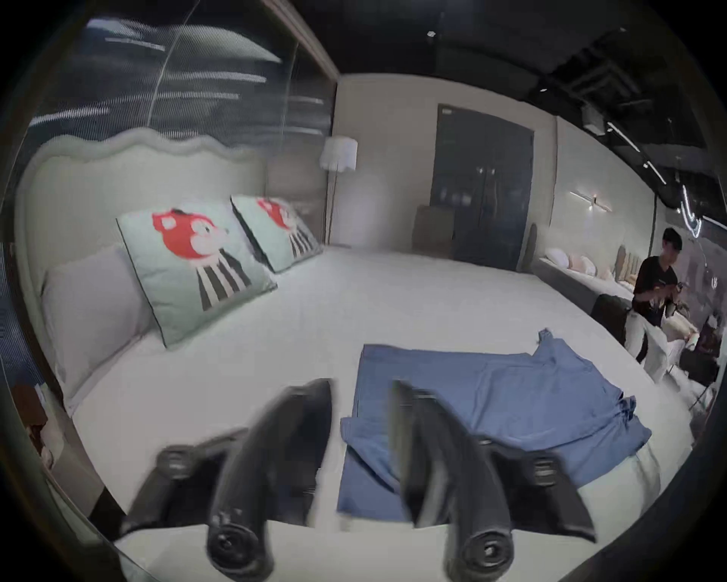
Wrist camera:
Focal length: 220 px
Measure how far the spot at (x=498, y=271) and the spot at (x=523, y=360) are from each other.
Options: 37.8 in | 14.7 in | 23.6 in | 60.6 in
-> 37.8 in
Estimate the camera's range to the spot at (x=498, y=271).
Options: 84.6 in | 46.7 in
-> 46.7 in
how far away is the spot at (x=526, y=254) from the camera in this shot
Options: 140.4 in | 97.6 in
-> 97.6 in
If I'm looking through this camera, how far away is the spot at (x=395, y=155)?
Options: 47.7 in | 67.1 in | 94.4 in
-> 94.4 in
